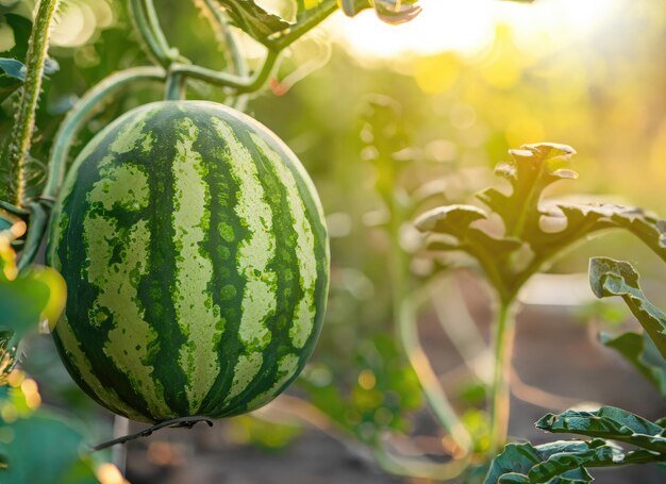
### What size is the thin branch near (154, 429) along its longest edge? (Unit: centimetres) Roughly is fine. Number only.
8

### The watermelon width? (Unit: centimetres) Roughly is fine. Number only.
22

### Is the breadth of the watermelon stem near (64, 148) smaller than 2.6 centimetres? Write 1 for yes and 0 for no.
1

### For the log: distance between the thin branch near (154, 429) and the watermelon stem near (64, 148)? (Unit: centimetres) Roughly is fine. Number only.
24

